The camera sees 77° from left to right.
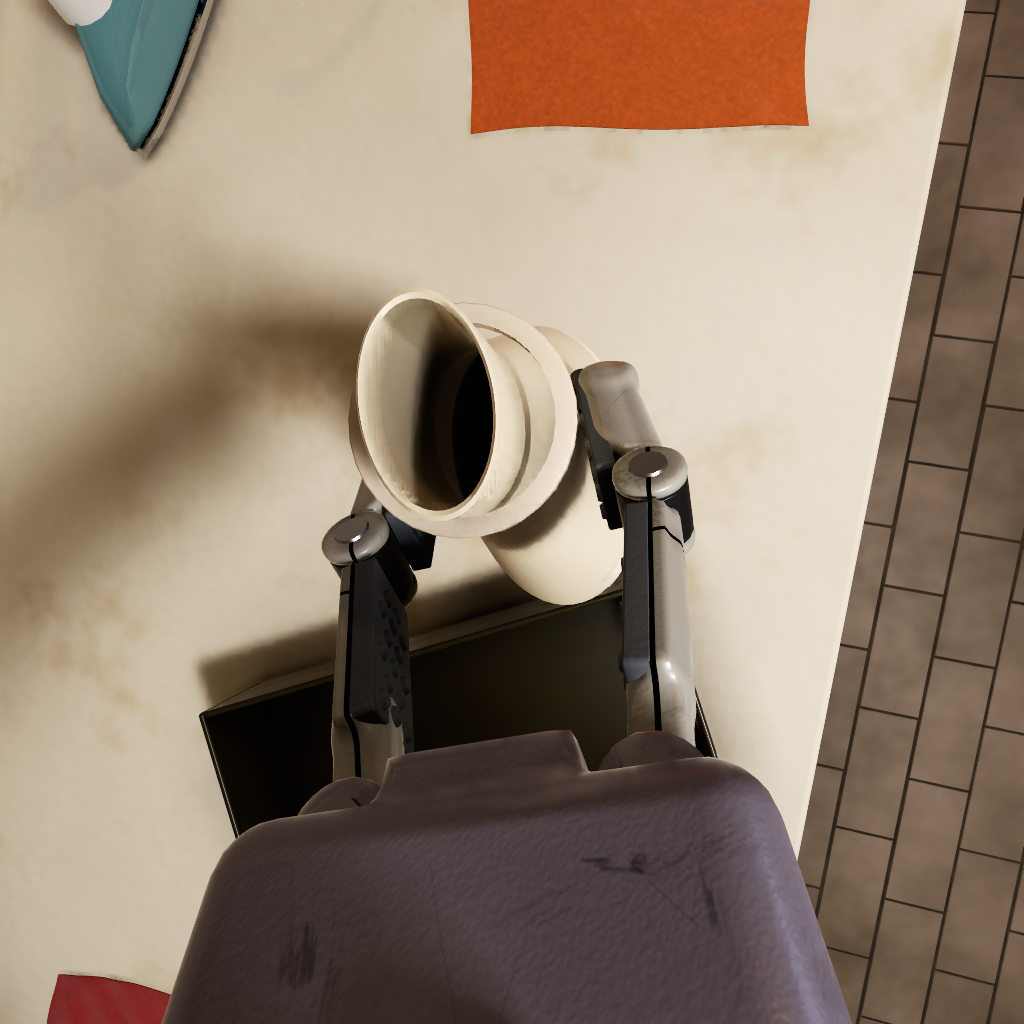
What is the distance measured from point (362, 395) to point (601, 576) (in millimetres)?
133

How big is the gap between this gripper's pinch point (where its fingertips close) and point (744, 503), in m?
0.33

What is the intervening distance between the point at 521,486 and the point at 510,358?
0.081 ft

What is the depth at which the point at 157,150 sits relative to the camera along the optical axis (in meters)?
0.48

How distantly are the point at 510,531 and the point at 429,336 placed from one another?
41 millimetres

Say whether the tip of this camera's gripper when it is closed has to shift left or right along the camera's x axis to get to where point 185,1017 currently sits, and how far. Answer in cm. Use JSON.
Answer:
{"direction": "left", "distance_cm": 2.5}

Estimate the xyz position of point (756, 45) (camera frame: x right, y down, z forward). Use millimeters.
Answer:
(157, -299, 410)

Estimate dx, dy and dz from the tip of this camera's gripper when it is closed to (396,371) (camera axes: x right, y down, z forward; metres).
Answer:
(-0.015, -0.009, -0.041)

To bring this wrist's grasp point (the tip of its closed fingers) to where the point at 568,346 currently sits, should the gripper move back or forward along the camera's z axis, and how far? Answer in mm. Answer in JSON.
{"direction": "forward", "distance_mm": 53}

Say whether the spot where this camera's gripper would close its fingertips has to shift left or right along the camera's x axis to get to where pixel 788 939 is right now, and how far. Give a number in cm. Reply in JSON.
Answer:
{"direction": "right", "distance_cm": 2.0}

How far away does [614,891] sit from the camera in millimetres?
49

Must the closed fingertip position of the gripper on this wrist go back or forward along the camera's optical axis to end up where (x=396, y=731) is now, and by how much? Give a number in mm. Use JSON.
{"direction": "back", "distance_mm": 43}

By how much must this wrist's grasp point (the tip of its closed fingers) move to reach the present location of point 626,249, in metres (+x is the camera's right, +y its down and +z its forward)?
(0.077, -0.164, 0.296)

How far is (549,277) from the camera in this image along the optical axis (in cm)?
43.3

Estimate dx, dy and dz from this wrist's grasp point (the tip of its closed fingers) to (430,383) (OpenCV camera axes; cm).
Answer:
(-1.2, -1.0, -2.6)

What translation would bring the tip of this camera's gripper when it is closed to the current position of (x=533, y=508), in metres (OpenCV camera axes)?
(0.004, 0.010, -0.039)

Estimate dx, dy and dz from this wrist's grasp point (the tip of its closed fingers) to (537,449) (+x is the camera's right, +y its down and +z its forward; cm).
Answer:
(0.5, 0.0, -2.3)

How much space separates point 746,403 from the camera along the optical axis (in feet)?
1.36

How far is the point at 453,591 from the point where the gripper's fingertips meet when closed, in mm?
328

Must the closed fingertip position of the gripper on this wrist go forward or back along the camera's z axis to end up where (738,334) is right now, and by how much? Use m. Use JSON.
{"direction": "forward", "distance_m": 0.286}
